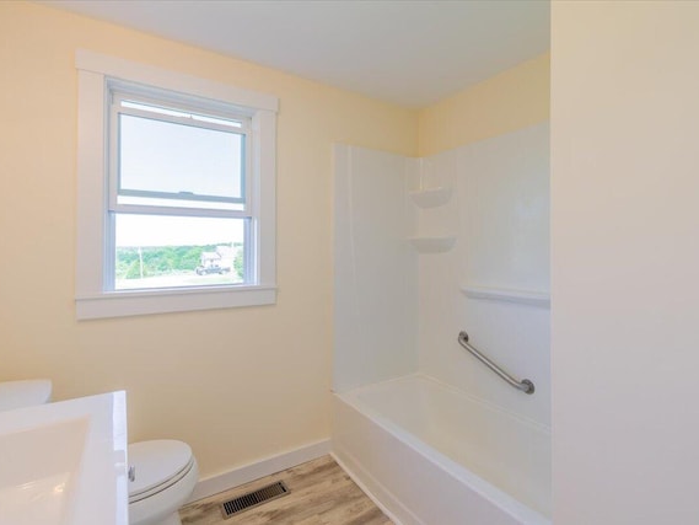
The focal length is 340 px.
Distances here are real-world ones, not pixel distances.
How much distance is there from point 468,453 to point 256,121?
2382 millimetres

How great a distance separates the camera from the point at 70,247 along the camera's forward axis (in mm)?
1576

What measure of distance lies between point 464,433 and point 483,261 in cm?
111

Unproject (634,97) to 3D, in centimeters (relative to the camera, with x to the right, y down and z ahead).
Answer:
(62, -36, 72)

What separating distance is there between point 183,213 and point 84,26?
0.92 meters

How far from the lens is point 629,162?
0.72 m

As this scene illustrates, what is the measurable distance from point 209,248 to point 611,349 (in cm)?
189

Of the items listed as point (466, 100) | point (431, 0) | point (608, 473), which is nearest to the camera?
point (608, 473)

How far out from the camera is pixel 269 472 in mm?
2021

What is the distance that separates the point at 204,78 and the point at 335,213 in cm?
104

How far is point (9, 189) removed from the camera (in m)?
1.47

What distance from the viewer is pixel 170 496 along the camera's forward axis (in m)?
1.33

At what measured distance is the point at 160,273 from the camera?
6.09ft

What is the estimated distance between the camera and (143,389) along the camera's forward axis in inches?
67.9

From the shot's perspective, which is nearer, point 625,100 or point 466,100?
point 625,100

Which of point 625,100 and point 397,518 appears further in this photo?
point 397,518

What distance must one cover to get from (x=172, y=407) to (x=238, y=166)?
54.8 inches

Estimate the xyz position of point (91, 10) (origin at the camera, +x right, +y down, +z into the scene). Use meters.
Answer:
(-1.15, -1.13, 1.55)

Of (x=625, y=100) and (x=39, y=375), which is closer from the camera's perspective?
(x=625, y=100)

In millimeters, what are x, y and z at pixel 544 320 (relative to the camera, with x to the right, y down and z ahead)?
(1059, 311, 1796)

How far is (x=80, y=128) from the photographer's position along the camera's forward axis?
157cm

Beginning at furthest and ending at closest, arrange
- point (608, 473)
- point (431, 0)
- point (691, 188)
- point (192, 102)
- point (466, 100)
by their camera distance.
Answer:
point (466, 100)
point (192, 102)
point (431, 0)
point (608, 473)
point (691, 188)

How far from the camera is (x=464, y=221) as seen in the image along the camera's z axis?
2.24 metres
